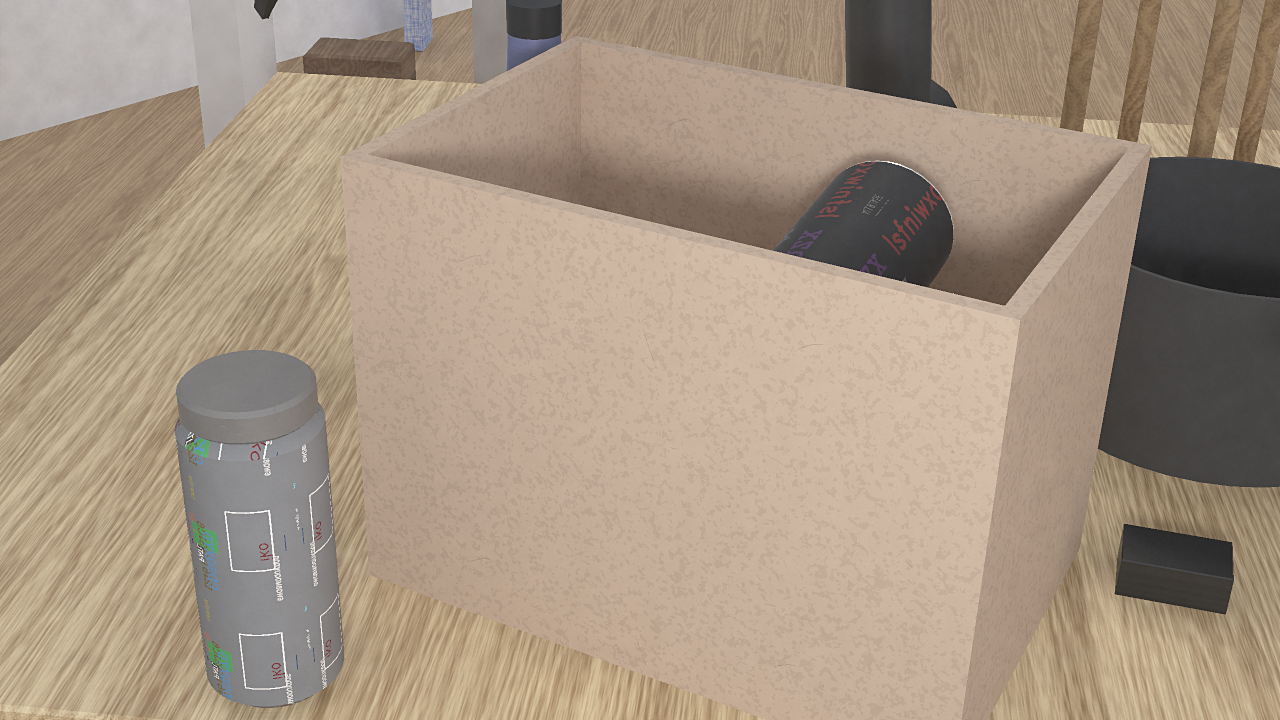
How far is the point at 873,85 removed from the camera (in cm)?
105.2

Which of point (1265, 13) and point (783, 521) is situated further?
point (1265, 13)

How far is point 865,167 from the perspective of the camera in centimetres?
77.0

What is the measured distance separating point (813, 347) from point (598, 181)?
0.28 metres

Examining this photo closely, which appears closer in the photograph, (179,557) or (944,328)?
(944,328)

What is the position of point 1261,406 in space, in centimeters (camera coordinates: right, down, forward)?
(33.0, 2.5, 88.1)

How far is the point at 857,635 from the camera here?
68.6 cm

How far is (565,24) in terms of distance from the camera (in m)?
4.15

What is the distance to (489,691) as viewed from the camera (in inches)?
29.25

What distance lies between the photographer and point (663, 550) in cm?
71.8

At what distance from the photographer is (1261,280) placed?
1.04 m

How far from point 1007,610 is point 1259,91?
0.71m

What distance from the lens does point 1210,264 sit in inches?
41.34

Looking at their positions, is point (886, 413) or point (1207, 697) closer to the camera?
point (886, 413)

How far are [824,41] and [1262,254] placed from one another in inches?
123.08

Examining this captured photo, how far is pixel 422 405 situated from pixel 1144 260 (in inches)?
20.49

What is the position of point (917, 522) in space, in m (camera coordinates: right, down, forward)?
(0.108, 0.063, 0.648)
